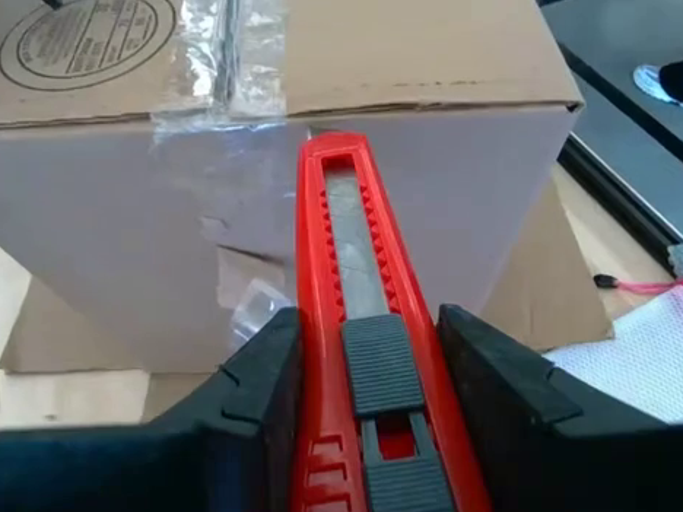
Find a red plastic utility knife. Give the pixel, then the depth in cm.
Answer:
[346,258], 10.7 cm

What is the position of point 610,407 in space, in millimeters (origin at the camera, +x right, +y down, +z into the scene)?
(37, 21, 66)

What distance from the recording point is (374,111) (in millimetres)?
164

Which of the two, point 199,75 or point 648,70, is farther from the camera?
point 648,70

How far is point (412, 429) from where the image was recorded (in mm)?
77

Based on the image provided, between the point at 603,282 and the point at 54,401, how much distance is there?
0.476 meters

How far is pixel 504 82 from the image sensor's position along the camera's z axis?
0.167 metres

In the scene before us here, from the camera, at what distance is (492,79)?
16.8 centimetres

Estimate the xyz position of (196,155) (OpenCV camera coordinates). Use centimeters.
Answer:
(-5.4, -3.8, 17.7)

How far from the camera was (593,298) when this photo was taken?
1.356 feet

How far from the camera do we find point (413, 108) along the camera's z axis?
0.164m

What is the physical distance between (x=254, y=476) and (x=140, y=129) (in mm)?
146

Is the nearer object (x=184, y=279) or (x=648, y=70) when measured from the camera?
(x=184, y=279)

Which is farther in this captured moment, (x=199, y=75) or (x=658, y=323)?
(x=658, y=323)

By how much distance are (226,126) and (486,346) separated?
0.122 metres

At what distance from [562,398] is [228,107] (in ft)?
0.472

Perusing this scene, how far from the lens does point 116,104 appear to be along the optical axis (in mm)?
169

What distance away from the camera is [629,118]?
1.683 metres
